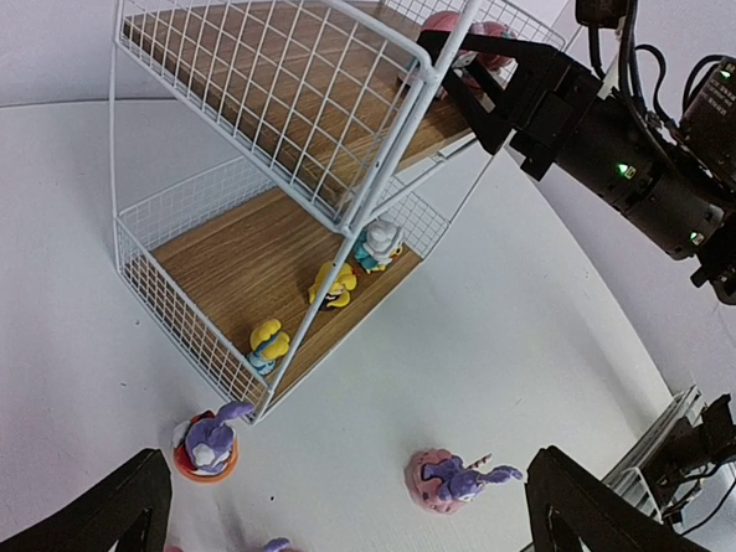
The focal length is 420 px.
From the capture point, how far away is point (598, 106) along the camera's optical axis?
0.634 ft

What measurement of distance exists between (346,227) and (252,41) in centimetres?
14.5

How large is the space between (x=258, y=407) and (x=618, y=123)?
0.331m

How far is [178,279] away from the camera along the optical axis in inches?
14.73

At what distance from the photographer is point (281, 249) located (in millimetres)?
447

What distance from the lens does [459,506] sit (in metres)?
0.335

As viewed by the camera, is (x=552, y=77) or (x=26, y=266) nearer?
(x=552, y=77)

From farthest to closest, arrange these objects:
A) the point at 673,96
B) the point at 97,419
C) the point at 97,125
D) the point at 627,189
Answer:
1. the point at 673,96
2. the point at 97,125
3. the point at 97,419
4. the point at 627,189

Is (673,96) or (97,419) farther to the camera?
(673,96)

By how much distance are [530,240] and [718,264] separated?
1.650 ft

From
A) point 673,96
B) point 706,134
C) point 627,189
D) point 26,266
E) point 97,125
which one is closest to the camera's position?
point 706,134

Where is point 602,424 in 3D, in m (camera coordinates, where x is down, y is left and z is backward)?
(0.207, -0.325, -0.501)

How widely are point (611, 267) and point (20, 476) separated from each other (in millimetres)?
927

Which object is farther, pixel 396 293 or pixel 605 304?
pixel 605 304

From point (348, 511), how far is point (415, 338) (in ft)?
0.675

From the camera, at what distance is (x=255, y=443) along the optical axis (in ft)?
1.076

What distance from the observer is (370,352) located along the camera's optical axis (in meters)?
0.430

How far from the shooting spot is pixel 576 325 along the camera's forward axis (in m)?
0.605

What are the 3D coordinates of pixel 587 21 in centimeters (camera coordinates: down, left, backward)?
(-14.0, -12.4, -18.4)

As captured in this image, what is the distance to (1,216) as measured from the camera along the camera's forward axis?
33.1cm

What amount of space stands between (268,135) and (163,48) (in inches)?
3.56

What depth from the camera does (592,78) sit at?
172 millimetres

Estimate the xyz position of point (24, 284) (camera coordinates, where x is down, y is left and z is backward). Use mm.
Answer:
(11, 325, -309)
